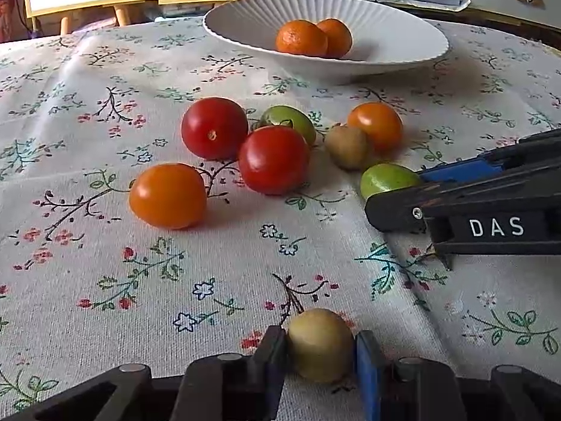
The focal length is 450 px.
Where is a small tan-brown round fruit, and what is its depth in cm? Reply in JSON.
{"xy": [321, 346], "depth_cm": 13.6}
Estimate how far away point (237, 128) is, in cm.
24.1
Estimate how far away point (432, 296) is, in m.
0.190
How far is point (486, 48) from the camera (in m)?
0.475
